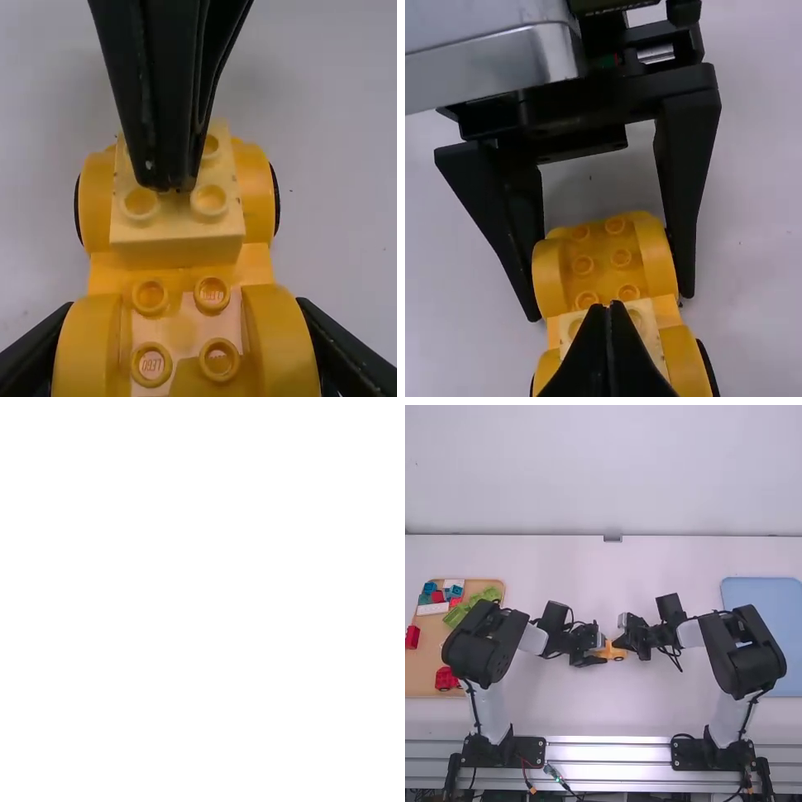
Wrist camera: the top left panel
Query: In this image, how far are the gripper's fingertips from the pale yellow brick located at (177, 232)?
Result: 3.3 centimeters.
